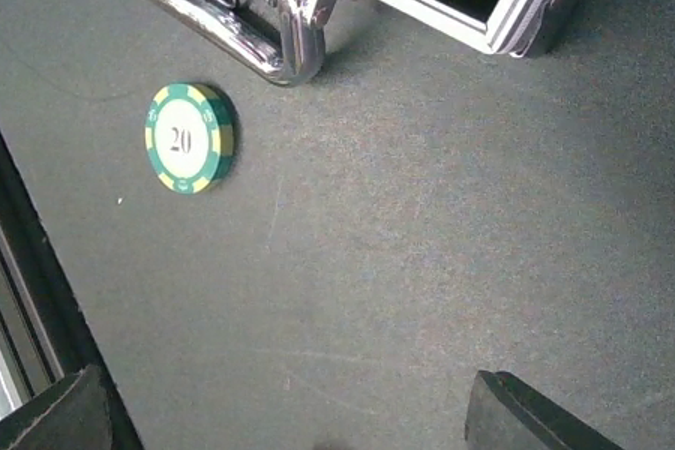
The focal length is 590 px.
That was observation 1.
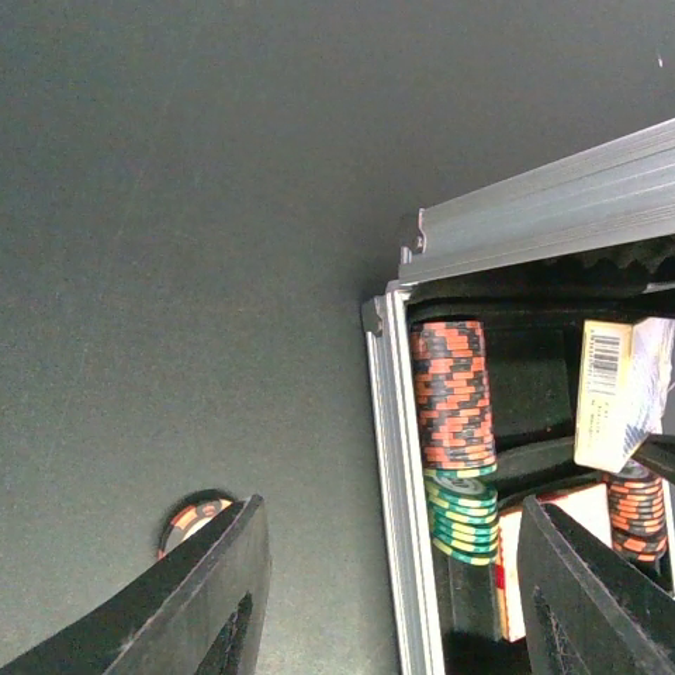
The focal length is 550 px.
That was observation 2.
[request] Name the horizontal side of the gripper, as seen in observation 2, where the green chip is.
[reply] right
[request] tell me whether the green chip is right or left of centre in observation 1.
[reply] left
